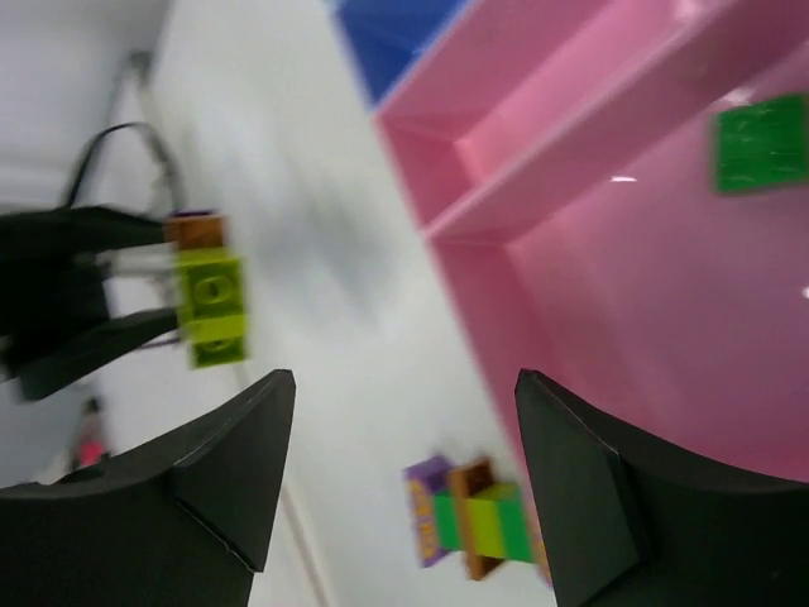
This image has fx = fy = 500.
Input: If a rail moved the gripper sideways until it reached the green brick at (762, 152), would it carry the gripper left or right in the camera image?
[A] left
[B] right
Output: B
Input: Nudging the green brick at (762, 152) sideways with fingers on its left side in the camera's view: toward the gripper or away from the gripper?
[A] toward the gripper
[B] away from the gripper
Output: B
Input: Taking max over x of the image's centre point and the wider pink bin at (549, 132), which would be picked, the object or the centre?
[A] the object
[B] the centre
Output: A
